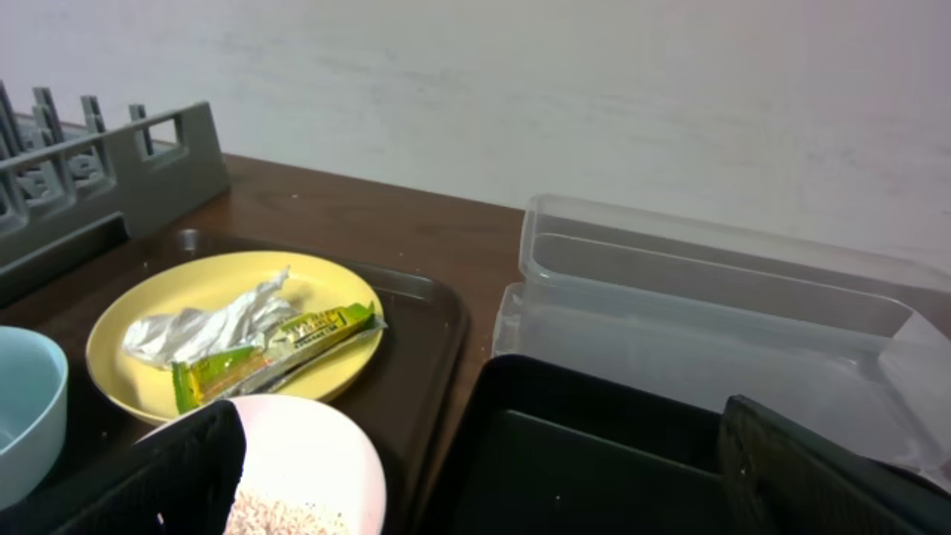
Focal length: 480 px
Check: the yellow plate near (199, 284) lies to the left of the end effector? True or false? true
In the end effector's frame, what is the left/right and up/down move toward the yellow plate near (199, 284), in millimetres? 212mm to the left, then 97mm down
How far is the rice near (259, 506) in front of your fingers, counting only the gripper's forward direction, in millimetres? ~89mm
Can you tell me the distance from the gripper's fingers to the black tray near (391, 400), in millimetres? ~232mm
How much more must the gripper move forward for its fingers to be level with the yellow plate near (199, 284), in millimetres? ~259mm
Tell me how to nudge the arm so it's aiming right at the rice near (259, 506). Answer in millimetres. 102mm to the left, then 130mm down
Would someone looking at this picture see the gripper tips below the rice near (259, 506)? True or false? false
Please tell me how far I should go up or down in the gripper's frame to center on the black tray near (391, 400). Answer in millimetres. 140mm down
